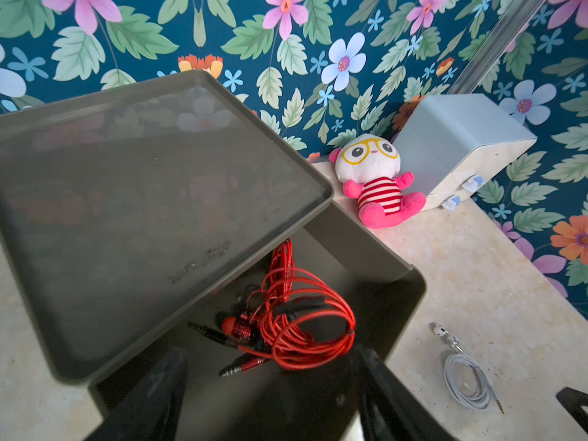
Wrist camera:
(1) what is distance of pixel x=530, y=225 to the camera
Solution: Pixel x=530, y=225 sits about 597 mm away.
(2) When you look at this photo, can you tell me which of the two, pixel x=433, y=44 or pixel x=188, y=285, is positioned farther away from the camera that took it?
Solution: Pixel x=433, y=44 sits farther back.
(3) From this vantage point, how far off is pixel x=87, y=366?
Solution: The depth is 107 mm.
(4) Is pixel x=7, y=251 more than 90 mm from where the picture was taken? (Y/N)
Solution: Y
